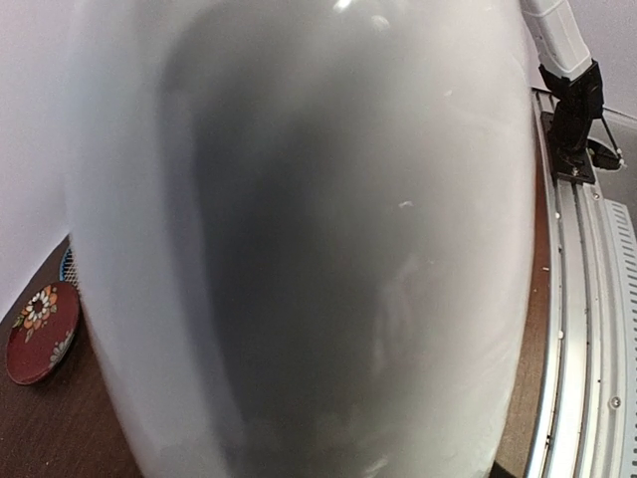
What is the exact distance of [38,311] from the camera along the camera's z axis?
353 mm

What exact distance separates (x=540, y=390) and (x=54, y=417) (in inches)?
19.44

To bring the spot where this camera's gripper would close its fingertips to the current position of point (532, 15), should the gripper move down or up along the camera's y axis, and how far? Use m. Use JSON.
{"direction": "up", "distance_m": 0.308}

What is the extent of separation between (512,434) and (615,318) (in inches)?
6.51

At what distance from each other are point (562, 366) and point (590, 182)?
0.284 metres

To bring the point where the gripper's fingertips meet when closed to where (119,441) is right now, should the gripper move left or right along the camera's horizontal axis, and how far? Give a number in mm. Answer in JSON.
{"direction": "left", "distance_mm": 199}

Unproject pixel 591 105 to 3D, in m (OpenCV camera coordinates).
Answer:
(0.354, -0.192, 0.323)

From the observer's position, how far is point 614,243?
0.977 feet

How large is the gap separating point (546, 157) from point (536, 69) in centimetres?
27.7

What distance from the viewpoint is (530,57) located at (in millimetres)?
509

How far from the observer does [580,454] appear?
17.9cm

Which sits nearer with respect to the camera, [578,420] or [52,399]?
[578,420]

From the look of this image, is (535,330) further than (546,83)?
No

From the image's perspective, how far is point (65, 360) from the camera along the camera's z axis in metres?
0.307

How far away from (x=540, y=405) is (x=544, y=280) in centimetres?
13.1

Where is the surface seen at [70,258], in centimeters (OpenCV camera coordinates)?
(-40.4, 1.4, 42.1)

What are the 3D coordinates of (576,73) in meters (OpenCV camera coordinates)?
(0.310, -0.218, 0.297)

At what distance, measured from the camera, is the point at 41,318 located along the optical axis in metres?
0.346

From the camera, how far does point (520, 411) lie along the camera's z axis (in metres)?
0.218

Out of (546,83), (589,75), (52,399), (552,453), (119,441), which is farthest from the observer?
(546,83)

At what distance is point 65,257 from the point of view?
0.424 meters

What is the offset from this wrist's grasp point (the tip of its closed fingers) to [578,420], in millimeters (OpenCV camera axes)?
(207, 89, 105)

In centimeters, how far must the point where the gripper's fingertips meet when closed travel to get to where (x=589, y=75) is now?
47.5

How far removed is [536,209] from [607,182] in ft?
0.515

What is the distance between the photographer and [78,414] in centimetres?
26.1

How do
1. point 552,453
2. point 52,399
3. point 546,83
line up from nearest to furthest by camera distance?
point 552,453 → point 52,399 → point 546,83

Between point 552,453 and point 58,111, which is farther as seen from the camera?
point 58,111
